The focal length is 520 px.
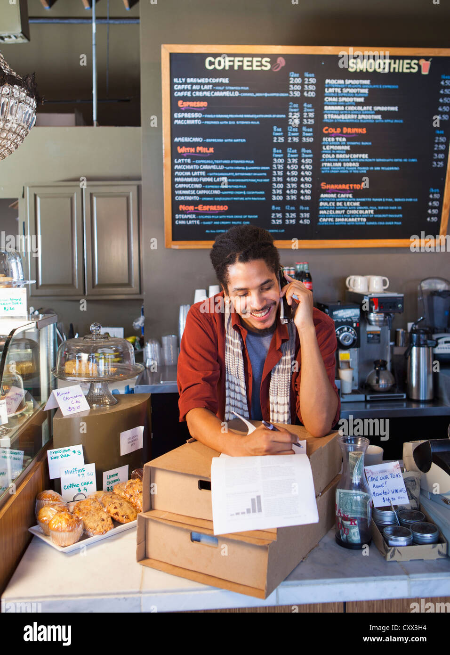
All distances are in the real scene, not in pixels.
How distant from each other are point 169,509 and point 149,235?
2.32m

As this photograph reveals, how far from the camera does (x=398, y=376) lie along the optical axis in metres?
3.34

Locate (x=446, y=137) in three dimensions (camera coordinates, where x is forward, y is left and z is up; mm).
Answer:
(3205, -1371, 1170)

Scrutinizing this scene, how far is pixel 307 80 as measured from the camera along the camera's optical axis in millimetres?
3080

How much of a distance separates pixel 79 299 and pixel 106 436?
9.76ft

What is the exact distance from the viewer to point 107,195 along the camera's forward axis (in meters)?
3.97

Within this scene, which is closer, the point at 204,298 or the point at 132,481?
the point at 132,481

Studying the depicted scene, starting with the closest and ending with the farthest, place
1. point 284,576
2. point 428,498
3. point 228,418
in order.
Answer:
point 284,576 < point 428,498 < point 228,418

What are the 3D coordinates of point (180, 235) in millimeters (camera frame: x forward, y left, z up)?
(3188, 276, 562)

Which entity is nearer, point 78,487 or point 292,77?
point 78,487

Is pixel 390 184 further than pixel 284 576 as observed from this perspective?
Yes

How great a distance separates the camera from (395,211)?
325 cm

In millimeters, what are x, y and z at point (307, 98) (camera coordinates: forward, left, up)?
(3092, -489, 1364)

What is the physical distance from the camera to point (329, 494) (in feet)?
4.26

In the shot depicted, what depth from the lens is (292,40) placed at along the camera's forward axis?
3117 mm

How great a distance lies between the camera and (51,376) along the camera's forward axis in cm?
178

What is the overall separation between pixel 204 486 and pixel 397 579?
465mm

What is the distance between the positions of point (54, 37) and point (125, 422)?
182 inches

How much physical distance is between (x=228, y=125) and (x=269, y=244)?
67.7 inches

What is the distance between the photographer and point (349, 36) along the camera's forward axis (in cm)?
315

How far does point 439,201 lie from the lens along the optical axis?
327 cm

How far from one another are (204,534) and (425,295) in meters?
2.70

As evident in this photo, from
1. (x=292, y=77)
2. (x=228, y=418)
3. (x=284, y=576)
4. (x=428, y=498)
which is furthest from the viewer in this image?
(x=292, y=77)
